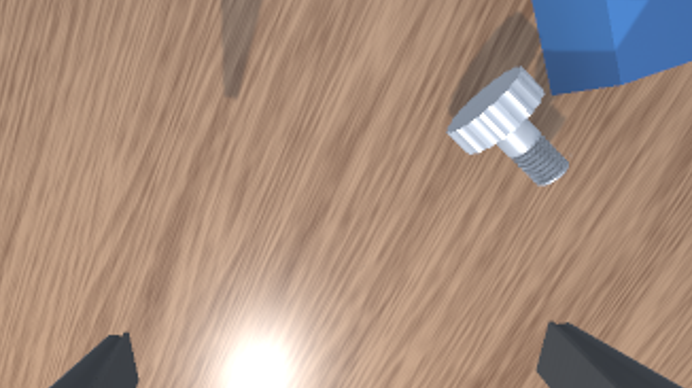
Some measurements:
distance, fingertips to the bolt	9 cm
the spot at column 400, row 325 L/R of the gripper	Right
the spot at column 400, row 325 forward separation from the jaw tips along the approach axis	7 cm
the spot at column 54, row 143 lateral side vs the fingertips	Left
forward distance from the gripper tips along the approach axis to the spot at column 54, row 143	9 cm
